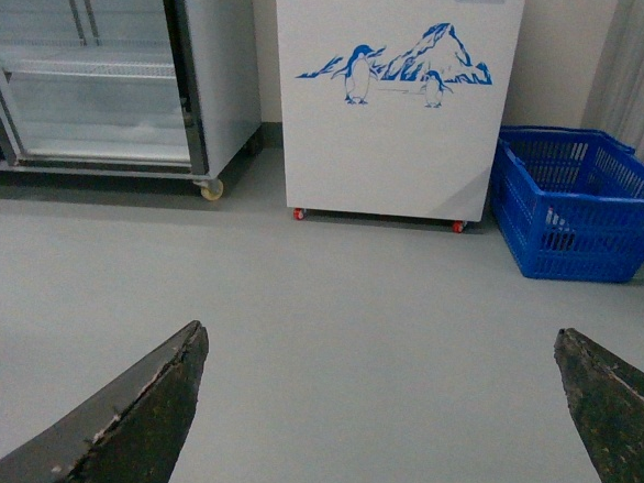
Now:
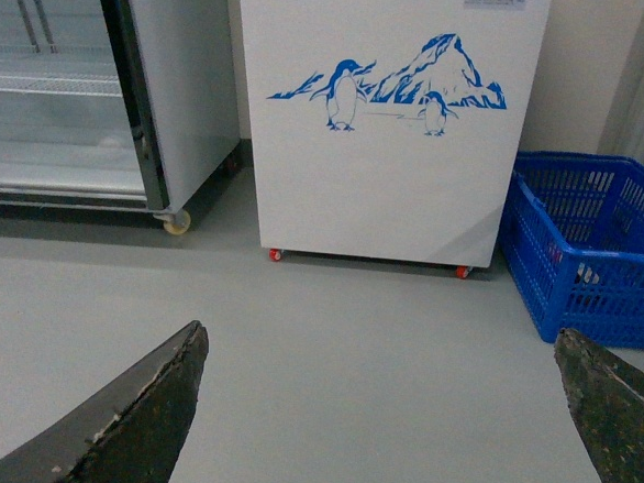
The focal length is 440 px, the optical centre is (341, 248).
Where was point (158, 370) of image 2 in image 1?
on the gripper
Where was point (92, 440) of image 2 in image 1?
on the gripper
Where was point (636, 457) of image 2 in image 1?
on the gripper
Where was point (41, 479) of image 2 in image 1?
on the gripper
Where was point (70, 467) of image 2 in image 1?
on the gripper
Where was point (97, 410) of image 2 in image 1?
on the gripper
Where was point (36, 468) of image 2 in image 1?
on the gripper
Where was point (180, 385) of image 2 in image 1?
on the gripper
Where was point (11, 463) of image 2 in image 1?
on the gripper
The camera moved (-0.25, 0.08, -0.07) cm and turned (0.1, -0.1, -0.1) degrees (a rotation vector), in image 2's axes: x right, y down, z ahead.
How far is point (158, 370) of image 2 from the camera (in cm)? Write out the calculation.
Same point in image 1: it moves with the camera, so can't triangulate
Depth: about 7.9 cm
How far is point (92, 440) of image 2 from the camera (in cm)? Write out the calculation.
Same point in image 1: it moves with the camera, so can't triangulate
Depth: about 6.3 cm
